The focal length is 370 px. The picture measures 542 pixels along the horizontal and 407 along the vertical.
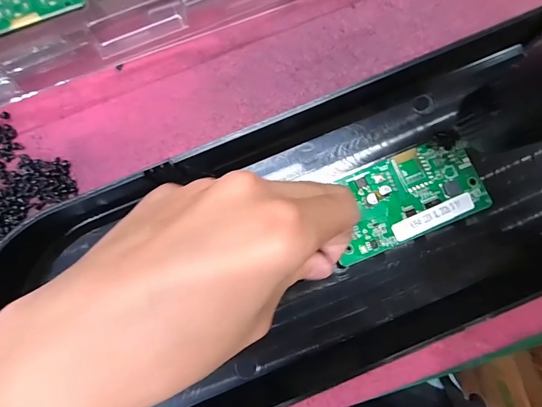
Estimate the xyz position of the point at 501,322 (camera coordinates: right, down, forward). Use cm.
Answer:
(13.0, 6.7, 22.3)

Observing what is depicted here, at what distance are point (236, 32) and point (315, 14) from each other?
55 mm

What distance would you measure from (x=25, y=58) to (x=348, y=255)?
0.21 metres

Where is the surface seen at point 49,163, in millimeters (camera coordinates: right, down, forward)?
(-141, -26, 227)

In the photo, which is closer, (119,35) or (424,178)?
(119,35)

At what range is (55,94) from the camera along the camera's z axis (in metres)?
0.24

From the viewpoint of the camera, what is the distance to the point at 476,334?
22.1 centimetres

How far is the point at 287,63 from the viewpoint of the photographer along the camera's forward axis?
244 mm

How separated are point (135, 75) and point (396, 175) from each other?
0.586 ft

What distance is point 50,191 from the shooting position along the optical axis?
0.22m

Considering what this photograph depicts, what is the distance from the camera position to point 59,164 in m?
0.23

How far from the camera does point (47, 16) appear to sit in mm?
193

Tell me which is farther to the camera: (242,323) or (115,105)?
(115,105)

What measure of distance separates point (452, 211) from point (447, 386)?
0.920 ft

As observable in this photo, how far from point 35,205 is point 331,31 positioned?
0.727 feet

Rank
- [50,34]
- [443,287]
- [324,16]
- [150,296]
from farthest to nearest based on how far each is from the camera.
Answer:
[324,16], [443,287], [50,34], [150,296]

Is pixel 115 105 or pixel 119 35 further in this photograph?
pixel 115 105

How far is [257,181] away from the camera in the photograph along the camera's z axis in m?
0.14

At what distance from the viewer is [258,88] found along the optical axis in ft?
0.79

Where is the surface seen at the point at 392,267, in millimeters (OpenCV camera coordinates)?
(70, 37, 223)

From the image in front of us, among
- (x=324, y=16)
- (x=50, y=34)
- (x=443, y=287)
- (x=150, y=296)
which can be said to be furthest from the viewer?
(x=324, y=16)

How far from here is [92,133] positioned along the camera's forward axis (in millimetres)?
233
